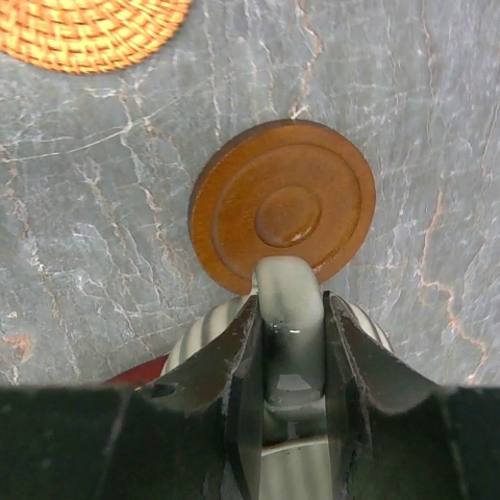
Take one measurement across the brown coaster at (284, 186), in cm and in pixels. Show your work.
Physical size ≈ 10.7 cm
Opposite edges: (188, 217), (374, 190)
Size in the image = √((374 − 188)² + (217 − 190)²) = 188 px
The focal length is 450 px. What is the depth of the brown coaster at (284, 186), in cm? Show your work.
Distance from the camera = focal length × physical size / size in the image = 450 × 10.7 / 188 = 25.6 cm
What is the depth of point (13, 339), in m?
0.243
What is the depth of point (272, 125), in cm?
22.6
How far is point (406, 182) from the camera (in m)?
0.285
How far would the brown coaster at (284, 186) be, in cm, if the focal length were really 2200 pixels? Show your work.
Distance from the camera = focal length × physical size / size in the image = 2200 × 10.7 / 188 = 125.2 cm
